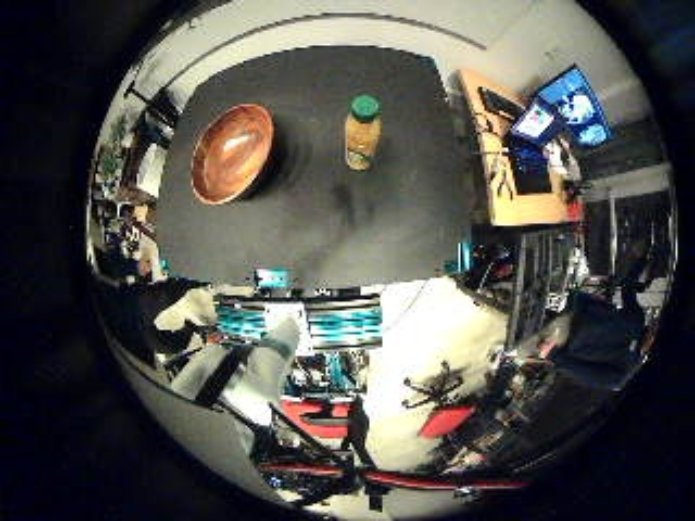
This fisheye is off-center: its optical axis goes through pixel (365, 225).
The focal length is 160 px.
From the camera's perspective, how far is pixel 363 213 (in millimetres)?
401

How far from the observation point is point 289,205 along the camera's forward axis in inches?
14.80

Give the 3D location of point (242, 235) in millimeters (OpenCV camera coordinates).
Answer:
(-357, 44, 347)

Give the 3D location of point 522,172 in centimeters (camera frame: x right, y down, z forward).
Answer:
(57.5, -18.6, 51.4)

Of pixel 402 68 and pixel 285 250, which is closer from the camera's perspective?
pixel 285 250

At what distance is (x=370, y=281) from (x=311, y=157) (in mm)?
349

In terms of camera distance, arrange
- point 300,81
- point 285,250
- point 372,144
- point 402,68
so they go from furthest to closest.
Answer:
1. point 402,68
2. point 300,81
3. point 285,250
4. point 372,144

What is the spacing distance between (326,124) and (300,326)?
60.5cm

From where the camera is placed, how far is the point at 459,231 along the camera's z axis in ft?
1.425

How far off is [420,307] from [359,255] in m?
1.058

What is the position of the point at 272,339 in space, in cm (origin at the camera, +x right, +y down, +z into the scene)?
(-26.0, 29.4, 29.4)

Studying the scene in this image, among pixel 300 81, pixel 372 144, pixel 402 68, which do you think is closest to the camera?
pixel 372 144

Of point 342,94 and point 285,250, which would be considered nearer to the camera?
point 285,250

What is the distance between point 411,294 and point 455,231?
878mm

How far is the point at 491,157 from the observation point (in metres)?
0.502

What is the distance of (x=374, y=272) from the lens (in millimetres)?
387

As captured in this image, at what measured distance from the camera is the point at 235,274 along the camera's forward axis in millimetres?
332

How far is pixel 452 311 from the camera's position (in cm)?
120.5

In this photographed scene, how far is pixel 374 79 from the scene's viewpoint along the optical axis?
0.455m

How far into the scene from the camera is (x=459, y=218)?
43.9 cm

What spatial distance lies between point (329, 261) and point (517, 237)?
0.589 m

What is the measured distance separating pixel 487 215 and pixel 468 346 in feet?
4.177

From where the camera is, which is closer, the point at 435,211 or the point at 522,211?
the point at 435,211
